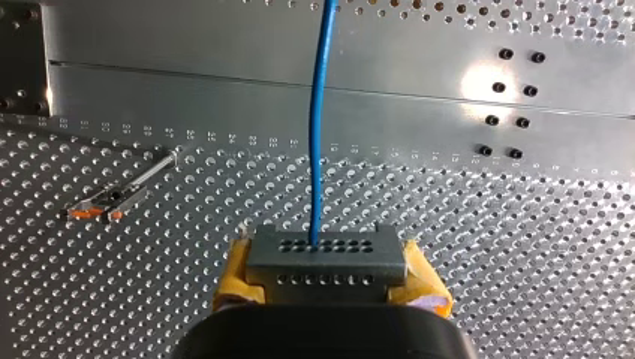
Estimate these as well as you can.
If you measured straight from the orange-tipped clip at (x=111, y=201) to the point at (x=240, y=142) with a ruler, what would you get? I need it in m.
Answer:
0.154 m
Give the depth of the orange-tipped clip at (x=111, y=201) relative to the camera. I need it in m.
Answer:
0.309 m
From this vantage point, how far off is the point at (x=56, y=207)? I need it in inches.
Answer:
17.9 in
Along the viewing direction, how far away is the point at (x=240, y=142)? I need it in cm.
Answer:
43.8 cm
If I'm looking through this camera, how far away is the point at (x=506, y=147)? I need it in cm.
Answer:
44.1 cm
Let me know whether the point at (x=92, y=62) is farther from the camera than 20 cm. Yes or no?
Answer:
yes
